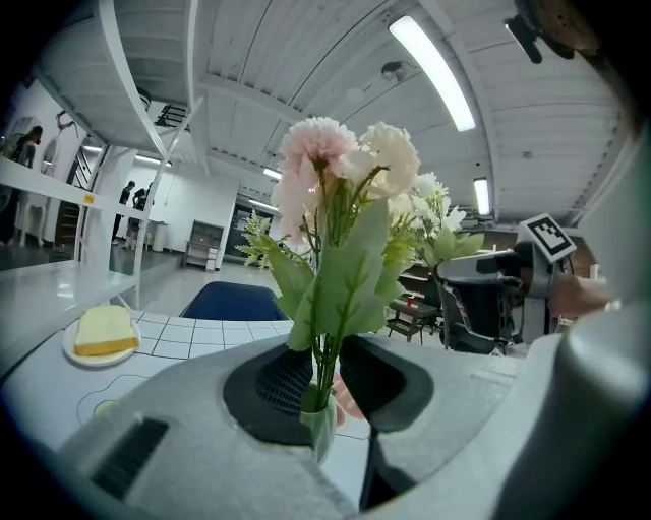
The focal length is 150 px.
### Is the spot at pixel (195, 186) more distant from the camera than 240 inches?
No.

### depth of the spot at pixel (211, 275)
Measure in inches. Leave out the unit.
137.8

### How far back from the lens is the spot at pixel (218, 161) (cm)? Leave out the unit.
294.2

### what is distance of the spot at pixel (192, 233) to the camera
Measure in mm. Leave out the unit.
3440

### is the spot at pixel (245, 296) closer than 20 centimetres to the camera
No.

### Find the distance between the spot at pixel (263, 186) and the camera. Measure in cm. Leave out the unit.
425.5

